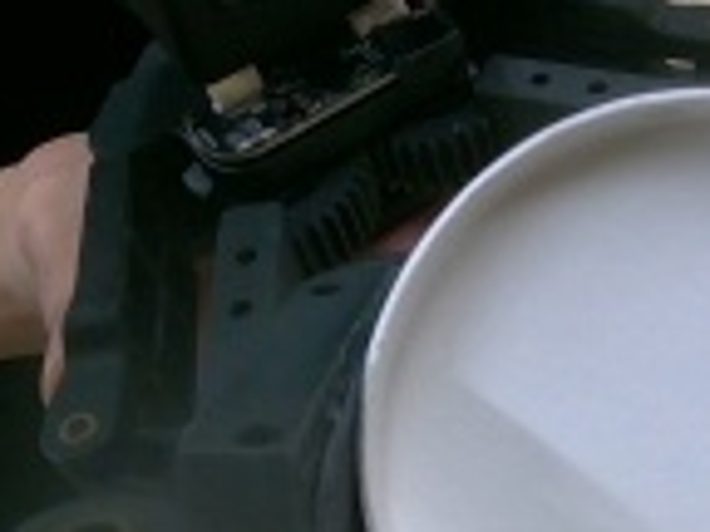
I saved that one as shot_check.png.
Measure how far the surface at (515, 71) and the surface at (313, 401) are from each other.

11.8 cm

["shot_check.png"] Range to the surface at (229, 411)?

7.8 cm

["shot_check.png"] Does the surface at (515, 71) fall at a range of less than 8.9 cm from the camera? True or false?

false

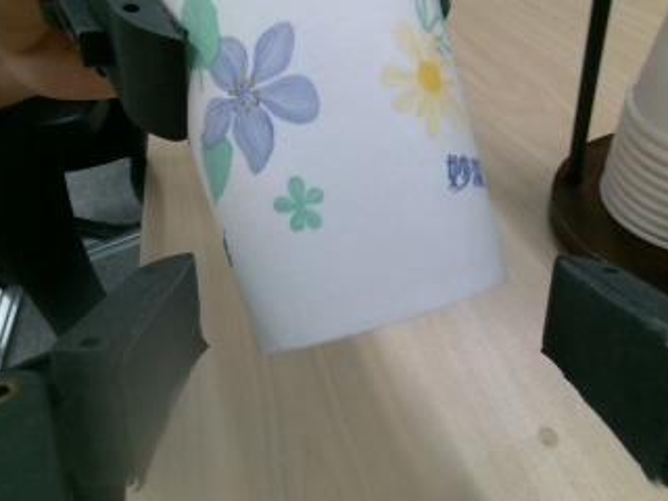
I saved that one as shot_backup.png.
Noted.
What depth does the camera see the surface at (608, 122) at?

25.4 cm

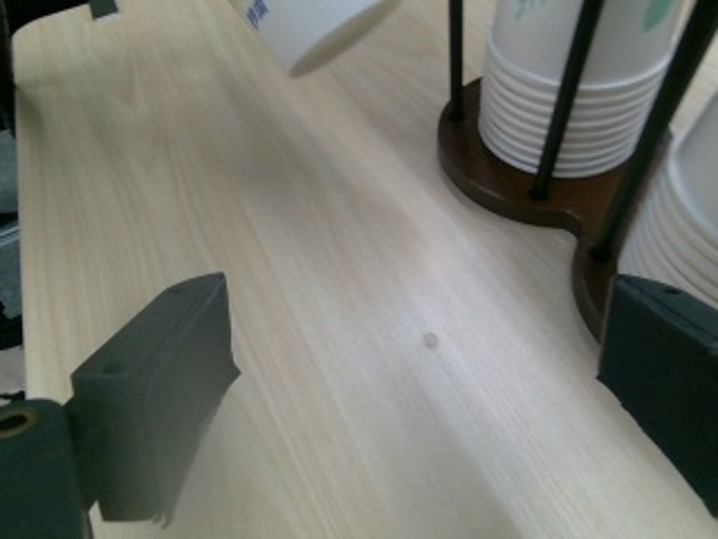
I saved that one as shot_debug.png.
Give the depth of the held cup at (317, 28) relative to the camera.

17.0 cm

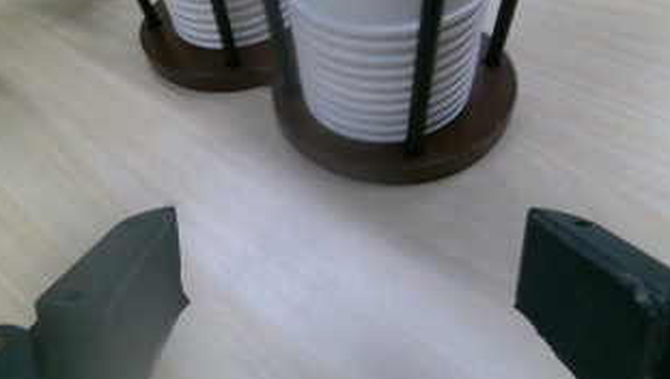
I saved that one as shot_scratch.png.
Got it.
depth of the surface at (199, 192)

19.7 cm

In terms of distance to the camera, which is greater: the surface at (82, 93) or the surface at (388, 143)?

the surface at (82, 93)

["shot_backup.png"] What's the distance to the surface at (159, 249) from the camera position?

26.1 cm

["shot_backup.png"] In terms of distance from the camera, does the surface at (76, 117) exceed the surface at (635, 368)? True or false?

true

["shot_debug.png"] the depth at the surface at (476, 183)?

21.6 cm

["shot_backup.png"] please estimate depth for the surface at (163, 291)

8.0 cm

